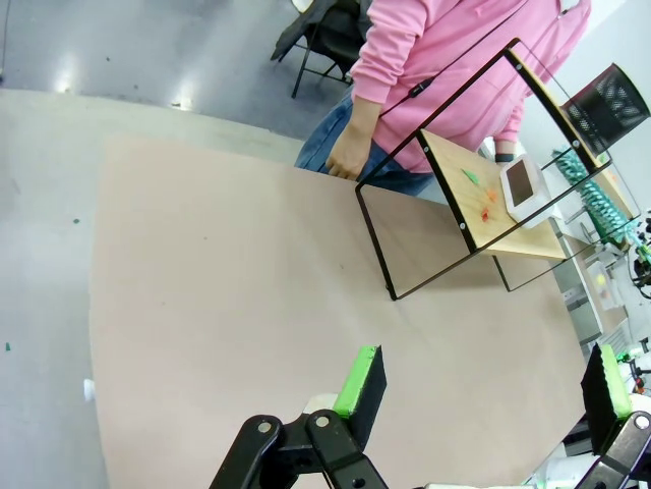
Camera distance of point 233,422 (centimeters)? 38.1
